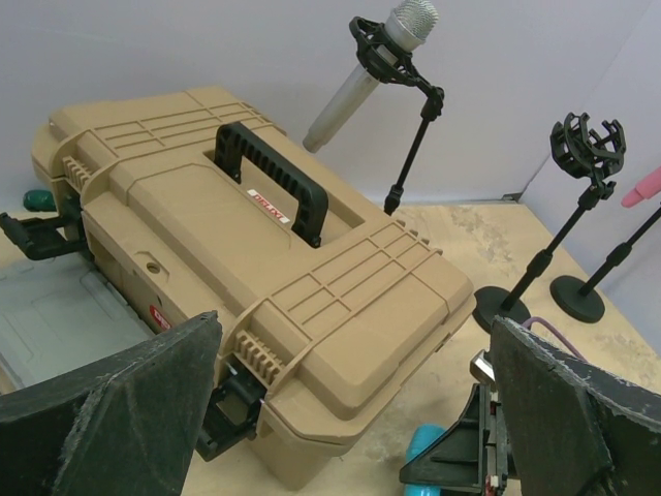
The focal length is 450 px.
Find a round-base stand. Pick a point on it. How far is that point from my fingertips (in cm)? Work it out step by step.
Where the fingertips would meet: pixel (355, 325), depth ≈ 14.8 cm
Round-base stand: pixel (584, 307), depth ≈ 82.4 cm
Ahead = object depth - fingertip depth = 82.4 - 14.8 = 67.6 cm
Right of the fingertips ≈ 38.9 cm
Down from the fingertips ≈ 7.9 cm
Distance = √(ahead² + right² + down²) = √(67.6² + 38.9² + 7.9²) = 78.4 cm
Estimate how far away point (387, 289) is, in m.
0.398
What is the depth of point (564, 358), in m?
0.104
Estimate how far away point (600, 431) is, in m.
0.076
